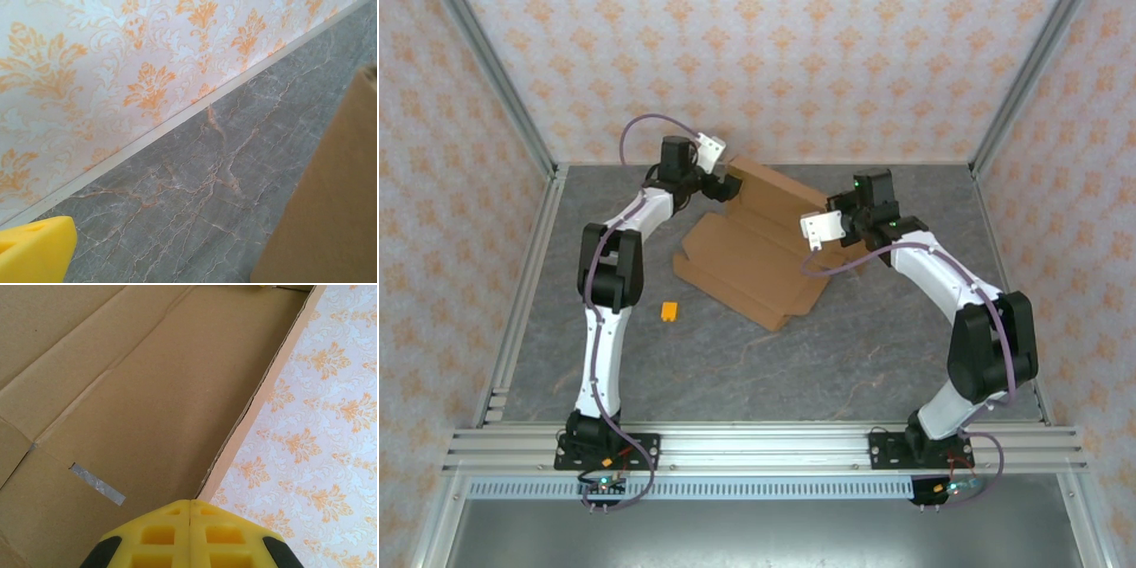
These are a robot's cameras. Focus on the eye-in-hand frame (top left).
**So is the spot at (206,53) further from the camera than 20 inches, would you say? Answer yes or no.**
no

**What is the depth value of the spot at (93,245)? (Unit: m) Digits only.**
0.178

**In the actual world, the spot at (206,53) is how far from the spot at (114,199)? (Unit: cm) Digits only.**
17.4

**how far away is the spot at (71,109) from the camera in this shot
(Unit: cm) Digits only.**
18.4

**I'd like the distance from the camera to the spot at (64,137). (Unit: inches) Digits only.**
7.7

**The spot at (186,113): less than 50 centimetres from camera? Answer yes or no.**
yes

